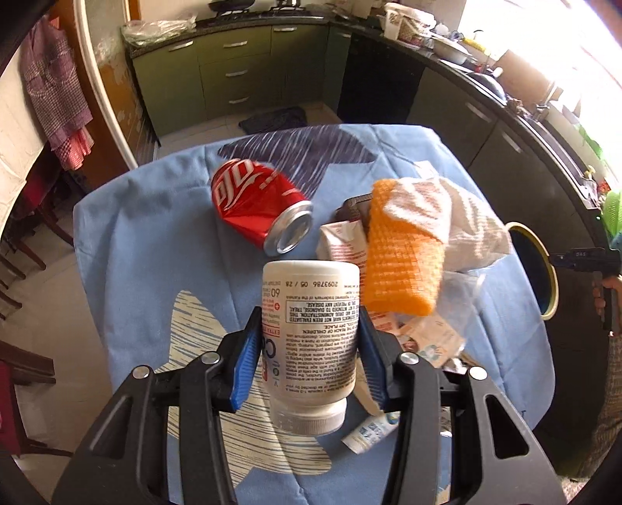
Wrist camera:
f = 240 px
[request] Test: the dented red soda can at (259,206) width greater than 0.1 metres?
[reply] No
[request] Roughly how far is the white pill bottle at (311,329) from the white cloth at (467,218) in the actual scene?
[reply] roughly 19.8 centimetres
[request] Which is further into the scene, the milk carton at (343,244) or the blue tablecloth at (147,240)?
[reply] The blue tablecloth sits farther back.
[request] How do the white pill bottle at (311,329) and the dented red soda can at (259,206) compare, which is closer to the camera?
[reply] The nearer one is the white pill bottle.
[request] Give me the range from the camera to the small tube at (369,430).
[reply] It's roughly 15.5 centimetres from the lens.
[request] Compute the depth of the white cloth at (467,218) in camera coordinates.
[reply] 19.6 centimetres, roughly.
